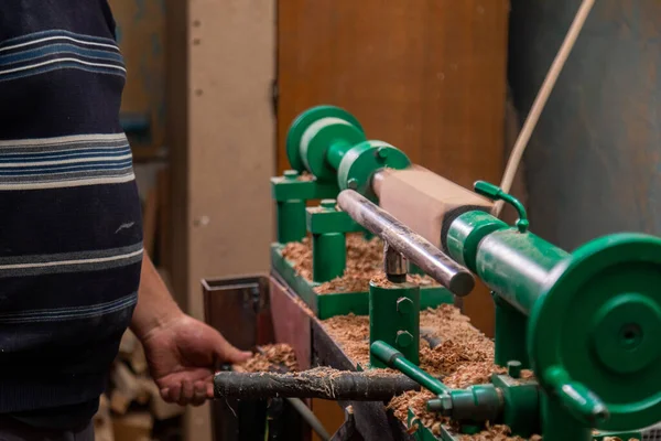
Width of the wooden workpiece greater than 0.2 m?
No
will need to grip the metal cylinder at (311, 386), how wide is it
0.04 m
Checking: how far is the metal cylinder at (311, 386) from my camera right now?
1.92 m
